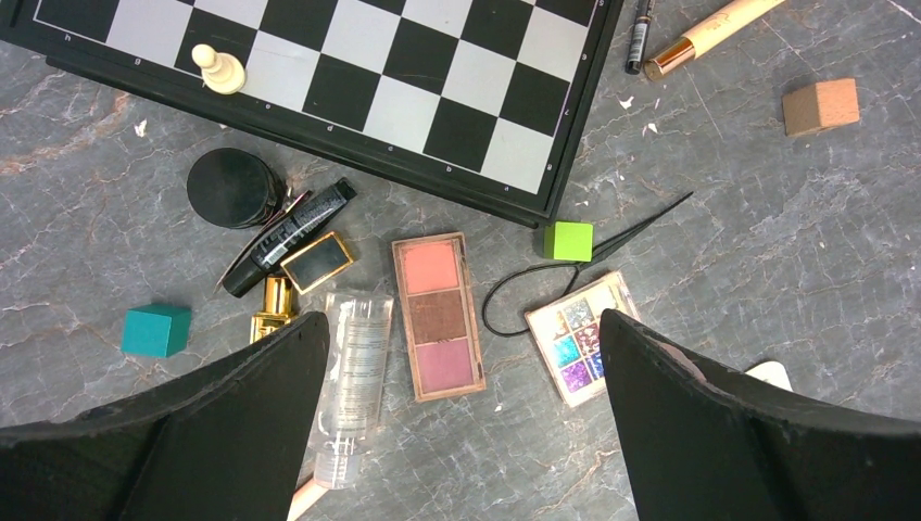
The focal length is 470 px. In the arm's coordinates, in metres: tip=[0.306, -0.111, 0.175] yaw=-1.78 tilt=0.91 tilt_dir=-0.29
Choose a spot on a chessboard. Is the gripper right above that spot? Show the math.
Chessboard: at (432, 91)
Going straight down, the gripper lands at: (438, 295)
Offset right in the image ≈ -0.005 m
Offset up in the image ≈ 0.120 m
Image right, in the arm's axes = (cos(yaw), sin(yaw)) = (cos(-1.78), sin(-1.78)) = (-0.208, -0.978)
Image up, in the arm's axes = (-sin(yaw), cos(yaw)) = (0.978, -0.208)
Move = offset right · image right + offset up · image up = -0.005 · (-0.208, -0.978) + 0.120 · (0.978, -0.208) = (0.118, -0.020) m
Goal = tip + move = (0.306, -0.111) + (0.118, -0.020) = (0.424, -0.131) m
Length of the move = √(0.118² + (-0.020)²) = 0.120 m
Lined up (within 0.02 m)? 0.120 ≥ 0.02, so no
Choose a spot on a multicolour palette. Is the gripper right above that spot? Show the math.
Multicolour palette: at (430, 257)
Going straight down, the gripper lands at: (438, 295)
Offset right in the image ≈ -0.005 m
Offset up in the image ≈ 0.024 m
Image right, in the arm's axes = (cos(yaw), sin(yaw)) = (cos(-1.78), sin(-1.78)) = (-0.208, -0.978)
Image up, in the arm's axes = (-sin(yaw), cos(yaw)) = (0.978, -0.208)
Move = offset right · image right + offset up · image up = -0.005 · (-0.208, -0.978) + 0.024 · (0.978, -0.208) = (0.025, 0.000) m
Goal = tip + move = (0.306, -0.111) + (0.025, 0.000) = (0.331, -0.111) m
Length of the move = √(0.025² + 0.000²) = 0.025 m
Lined up (within 0.02 m)? 0.025 ≥ 0.02, so no
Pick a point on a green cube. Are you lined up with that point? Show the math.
Green cube: at (154, 337)
Going straight down, the gripper lands at: (438, 295)
Offset right in the image ≈ -0.164 m
Offset up in the image ≈ -0.021 m
Image right, in the arm's axes = (cos(yaw), sin(yaw)) = (cos(-1.78), sin(-1.78)) = (-0.208, -0.978)
Image up, in the arm's axes = (-sin(yaw), cos(yaw)) = (0.978, -0.208)
Move = offset right · image right + offset up · image up = -0.164 · (-0.208, -0.978) + (-0.021) · (0.978, -0.208) = (0.014, 0.165) m
Goal = tip + move = (0.306, -0.111) + (0.014, 0.165) = (0.320, 0.054) m
Length of the move = √(0.014² + 0.165²) = 0.166 m
Lined up (within 0.02 m)? 0.166 ≥ 0.02, so no
